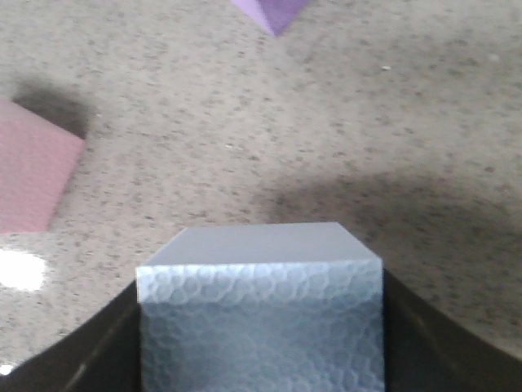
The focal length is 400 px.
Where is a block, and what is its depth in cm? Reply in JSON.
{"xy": [38, 151], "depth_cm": 20.6}
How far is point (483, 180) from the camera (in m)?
0.183
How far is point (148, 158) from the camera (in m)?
0.224
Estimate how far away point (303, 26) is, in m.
0.208
